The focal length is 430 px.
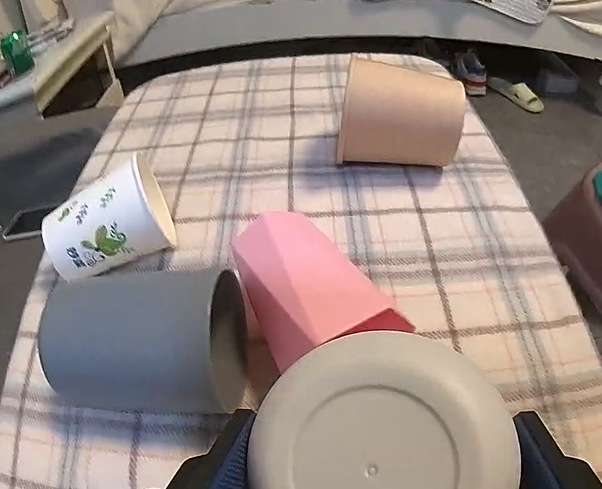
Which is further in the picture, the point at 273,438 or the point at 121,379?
the point at 121,379

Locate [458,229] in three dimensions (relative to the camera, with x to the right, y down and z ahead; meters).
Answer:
(0.108, -0.012, 0.283)

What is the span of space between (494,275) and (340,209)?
117mm

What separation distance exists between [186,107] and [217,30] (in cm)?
89.5

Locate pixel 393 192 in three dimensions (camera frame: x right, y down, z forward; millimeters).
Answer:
(68, -40, 314)

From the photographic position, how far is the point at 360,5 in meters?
1.12

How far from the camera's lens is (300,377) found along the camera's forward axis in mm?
100

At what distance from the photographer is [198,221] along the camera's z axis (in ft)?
1.02

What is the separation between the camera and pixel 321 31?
1180mm

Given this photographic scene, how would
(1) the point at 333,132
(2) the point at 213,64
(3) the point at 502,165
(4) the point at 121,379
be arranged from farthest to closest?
1. (2) the point at 213,64
2. (1) the point at 333,132
3. (3) the point at 502,165
4. (4) the point at 121,379

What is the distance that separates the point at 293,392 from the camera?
0.10 metres

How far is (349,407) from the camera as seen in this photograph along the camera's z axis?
9.4 cm

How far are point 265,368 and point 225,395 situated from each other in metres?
0.03

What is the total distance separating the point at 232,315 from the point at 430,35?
4.123 feet

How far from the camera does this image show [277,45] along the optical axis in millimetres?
1304

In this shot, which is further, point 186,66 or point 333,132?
point 186,66

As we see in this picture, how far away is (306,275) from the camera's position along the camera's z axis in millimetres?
195
